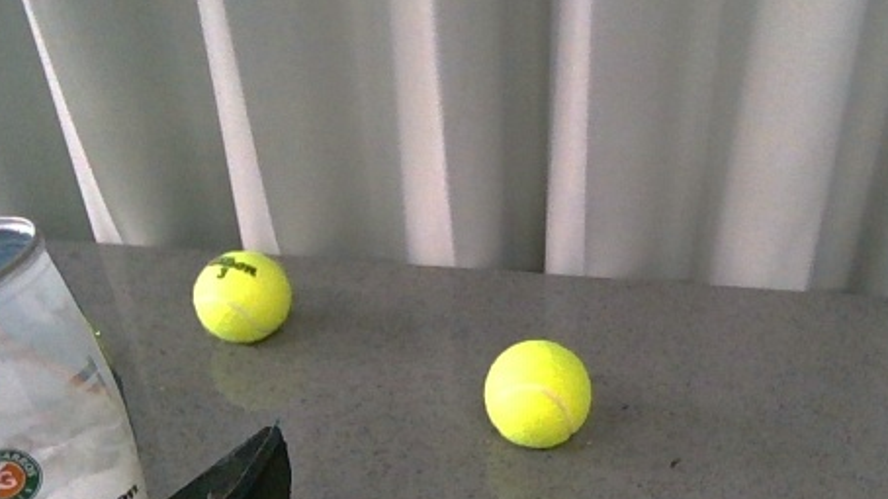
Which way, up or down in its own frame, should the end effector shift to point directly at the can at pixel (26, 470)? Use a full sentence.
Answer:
In the tool frame, the vertical direction toward the can at pixel (26, 470) is down.
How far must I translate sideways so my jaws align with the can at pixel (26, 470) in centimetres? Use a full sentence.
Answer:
Laterally, the can at pixel (26, 470) lies away from the gripper tips by 19.4 cm left.
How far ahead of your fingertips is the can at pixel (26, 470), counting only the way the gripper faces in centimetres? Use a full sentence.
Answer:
The can at pixel (26, 470) lies ahead of the gripper tips, along the gripper axis, by 13.1 cm.
